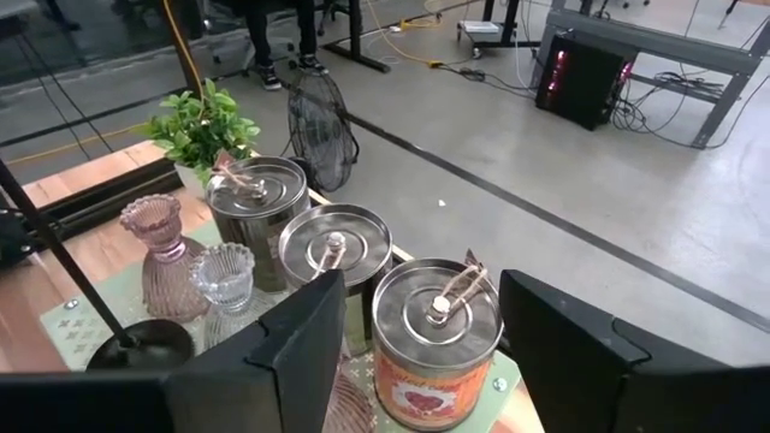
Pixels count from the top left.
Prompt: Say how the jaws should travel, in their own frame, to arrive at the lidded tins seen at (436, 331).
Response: 1.3 cm to the right, 7.9 cm down, 8.5 cm forward

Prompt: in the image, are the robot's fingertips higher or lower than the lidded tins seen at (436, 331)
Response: Higher

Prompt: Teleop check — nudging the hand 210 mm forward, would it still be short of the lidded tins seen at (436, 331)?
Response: No

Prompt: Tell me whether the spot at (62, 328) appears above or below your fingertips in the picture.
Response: Below

